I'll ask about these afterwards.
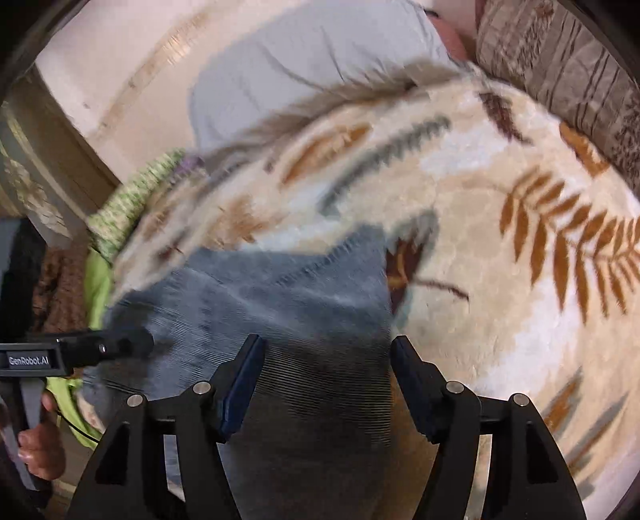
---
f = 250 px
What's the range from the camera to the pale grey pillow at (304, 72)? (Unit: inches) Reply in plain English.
Its depth is about 14.2 inches.
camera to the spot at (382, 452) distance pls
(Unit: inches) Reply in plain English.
3.7 inches, roughly.
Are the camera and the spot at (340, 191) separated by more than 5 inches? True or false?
True
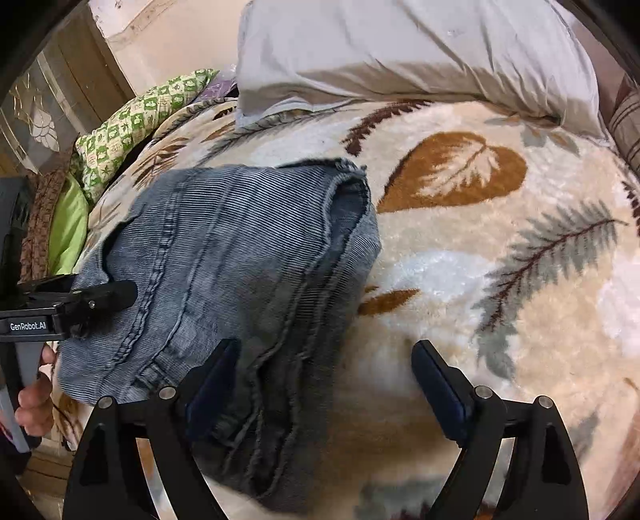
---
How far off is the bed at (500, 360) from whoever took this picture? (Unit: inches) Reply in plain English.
Its depth is about 4.0 inches.
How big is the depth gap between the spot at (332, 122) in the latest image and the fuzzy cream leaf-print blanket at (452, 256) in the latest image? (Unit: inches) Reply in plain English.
The spot at (332, 122) in the latest image is 4.9 inches farther back.
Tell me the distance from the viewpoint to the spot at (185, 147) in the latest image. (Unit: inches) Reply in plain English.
It's roughly 14.2 inches from the lens.
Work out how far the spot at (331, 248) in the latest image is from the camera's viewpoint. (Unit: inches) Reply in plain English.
That's 4.8 inches.
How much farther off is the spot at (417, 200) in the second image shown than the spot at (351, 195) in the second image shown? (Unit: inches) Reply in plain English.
Depth difference is 1.8 inches.
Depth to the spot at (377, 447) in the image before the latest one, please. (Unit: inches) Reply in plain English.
About 3.8 inches.
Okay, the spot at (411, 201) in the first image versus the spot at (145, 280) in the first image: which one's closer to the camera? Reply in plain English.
Should be the spot at (411, 201) in the first image.
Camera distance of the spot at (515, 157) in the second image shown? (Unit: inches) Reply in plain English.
The camera is 6.9 inches from the spot at (515, 157) in the second image shown.
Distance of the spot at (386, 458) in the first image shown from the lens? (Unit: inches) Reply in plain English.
The spot at (386, 458) in the first image shown sits about 3.7 inches away.
